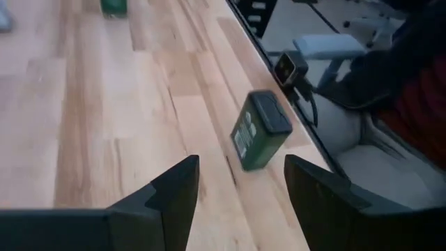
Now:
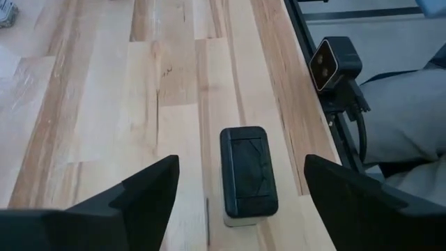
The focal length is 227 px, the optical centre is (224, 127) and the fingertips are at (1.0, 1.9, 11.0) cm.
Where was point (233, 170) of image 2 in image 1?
[264, 111]
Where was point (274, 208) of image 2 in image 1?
[290, 130]
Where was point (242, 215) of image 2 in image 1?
[275, 132]
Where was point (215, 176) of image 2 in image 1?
[227, 141]
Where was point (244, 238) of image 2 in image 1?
[258, 179]
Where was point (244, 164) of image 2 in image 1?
[269, 108]
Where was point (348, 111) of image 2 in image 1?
[304, 95]
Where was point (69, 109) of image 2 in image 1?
[92, 101]
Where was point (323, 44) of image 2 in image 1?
[283, 55]
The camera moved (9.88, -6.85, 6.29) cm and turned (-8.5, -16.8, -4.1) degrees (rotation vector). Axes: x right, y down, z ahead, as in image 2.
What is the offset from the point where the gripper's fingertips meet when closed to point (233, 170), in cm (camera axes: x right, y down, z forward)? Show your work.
Match in image 1: (264, 111)
Lens distortion: small
Without the rotation = (264, 111) rotated by (8.5, 16.8, 4.1) degrees = (343, 79)
Disparity in x = 343 − 233 = 110 px
Pixels from centre = 343 − 224 = 119 px
Depth = (focal length × move right − pixels from centre × move ahead) / disparity = (227 × 9.88 − 119 × 6.29) / 110 = (2242.76 − 748.51) / 110 = 1494.25 / 110 = 13.6 cm
Right of the camera = (x − centre x) × depth / focal length = (233 − 224) × 13.6 / 227 = 0.5 cm
Down from the camera = (y − centre y) × depth / focal length = (170 − 127) × 13.6 / 227 = 2.6 cm
Offset = (right, down, depth) − fingertips = (0.5, 2.6, 13.6) − (1.0, 1.9, 11.0) = (-0.5, 0.7, 2.6) cm
If I closed now, would that point be between the fingertips? no
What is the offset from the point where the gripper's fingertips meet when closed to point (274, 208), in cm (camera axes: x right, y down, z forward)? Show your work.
Match in image 1: (290, 130)
Lens distortion: small
Without the rotation = (290, 130) rotated by (8.5, 16.8, 4.1) degrees = (373, 102)
Disparity in y = 102 − 208 = -106 px
Pixels from centre = 102 − 127 = -25 px
Depth = (focal length × move down − pixels from centre × move ahead) / disparity = (227 × (-6.85) − (-25) × 6.29) / (-106) = (-1554.95 − (-157.25)) / (-106) = -1397.7 / (-106) = 13.2 cm
Right of the camera = (x − centre x) × depth / focal length = (274 − 224) × 13.2 / 227 = 2.9 cm
Down from the camera = (y − centre y) × depth / focal length = (208 − 127) × 13.2 / 227 = 4.7 cm
Offset = (right, down, depth) − fingertips = (2.9, 4.7, 13.2) − (1.0, 1.9, 11.0) = (1.9, 2.8, 2.2) cm
If I closed now, would that point be between the fingertips? no
